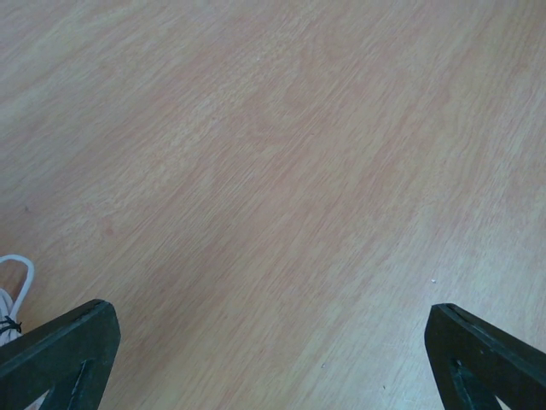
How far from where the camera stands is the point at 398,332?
0.219 metres

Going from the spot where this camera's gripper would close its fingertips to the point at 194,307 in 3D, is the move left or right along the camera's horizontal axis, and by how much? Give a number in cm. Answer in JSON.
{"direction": "left", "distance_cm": 4.9}

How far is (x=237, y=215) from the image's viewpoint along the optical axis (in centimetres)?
23.6

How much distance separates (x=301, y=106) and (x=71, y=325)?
9.23 inches

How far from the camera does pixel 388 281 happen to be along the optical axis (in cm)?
23.0

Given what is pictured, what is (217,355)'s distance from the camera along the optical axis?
0.669 ft

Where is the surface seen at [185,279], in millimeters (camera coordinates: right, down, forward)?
(-55, 50, 218)

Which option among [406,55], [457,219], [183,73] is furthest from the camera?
[406,55]

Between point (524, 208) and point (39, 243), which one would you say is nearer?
point (39, 243)

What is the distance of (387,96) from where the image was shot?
0.285m

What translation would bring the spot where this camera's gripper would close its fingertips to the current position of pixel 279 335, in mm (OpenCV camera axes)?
(5, 50, 116)

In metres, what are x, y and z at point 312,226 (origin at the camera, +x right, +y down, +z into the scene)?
(0.030, 0.017, 0.238)

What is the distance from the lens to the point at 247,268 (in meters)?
0.224

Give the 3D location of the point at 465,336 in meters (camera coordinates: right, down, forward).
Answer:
(0.044, 0.030, 0.075)

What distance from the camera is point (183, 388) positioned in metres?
0.196

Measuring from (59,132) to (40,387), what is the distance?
0.746 ft

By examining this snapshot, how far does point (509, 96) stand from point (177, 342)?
0.340 metres

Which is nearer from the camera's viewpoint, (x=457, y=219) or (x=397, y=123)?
(x=457, y=219)

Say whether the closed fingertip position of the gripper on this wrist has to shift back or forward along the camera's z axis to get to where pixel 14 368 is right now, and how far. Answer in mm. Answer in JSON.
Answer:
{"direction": "back", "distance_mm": 35}

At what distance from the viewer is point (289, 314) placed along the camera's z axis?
0.216m

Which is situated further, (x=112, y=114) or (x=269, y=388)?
(x=112, y=114)

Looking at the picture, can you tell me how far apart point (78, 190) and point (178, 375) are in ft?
0.462

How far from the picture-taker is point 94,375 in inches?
3.29

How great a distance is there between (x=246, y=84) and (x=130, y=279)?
0.173 metres

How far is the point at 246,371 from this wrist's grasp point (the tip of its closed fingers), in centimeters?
12.8

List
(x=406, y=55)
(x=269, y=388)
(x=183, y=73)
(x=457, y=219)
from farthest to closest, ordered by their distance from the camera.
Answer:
1. (x=406, y=55)
2. (x=183, y=73)
3. (x=457, y=219)
4. (x=269, y=388)

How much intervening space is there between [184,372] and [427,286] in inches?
6.69
